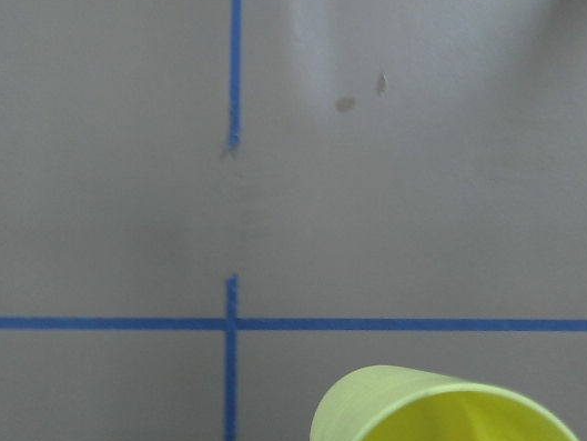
Does the spot at pixel x=573, y=421 lie beyond 90 cm of the camera?
Answer: No.
What's the depth to the spot at pixel x=383, y=71, in centimetres? Digits only.
Answer: 49.5
Camera distance of the spot at pixel x=264, y=178, in centimetres? Digits only.
Answer: 46.1
How far does the camera sit from the spot at pixel x=63, y=370, in centimetres? Digits only.
Answer: 41.1
How far away from the viewer does the spot at pixel x=216, y=214 sit, in centimetres? Digits only.
Answer: 45.1
What distance separates the spot at pixel x=380, y=150 from the camera, in centimetres? Digits only.
Answer: 47.4
Please tell me the depth of the spot at pixel x=462, y=360 as seen from the camera. (in centimetres) Digits only.
Answer: 43.0
